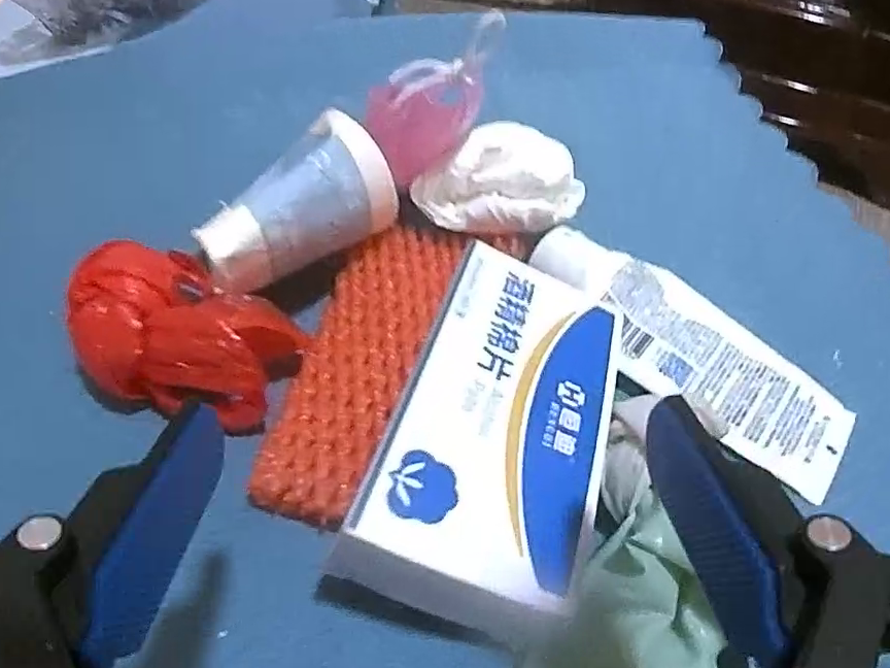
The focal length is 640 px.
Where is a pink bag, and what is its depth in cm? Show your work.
Location: (422, 115)
Endpoints: (416, 59), (472, 127)
Size in pixels = √((472 − 416)² + (127 − 59)²) = 88 px
Physical size ≈ 3.4 cm
Distance from the camera = focal length × physical size ÷ size in pixels = 640 × 3.4 ÷ 88 = 24.7 cm
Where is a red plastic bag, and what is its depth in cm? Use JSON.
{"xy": [165, 332], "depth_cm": 19.0}
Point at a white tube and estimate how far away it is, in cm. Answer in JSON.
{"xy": [731, 363], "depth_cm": 20.5}
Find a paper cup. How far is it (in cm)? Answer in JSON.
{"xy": [309, 208], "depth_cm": 21.2}
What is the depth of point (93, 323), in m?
0.193
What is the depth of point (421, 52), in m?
0.420
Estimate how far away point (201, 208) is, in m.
0.298
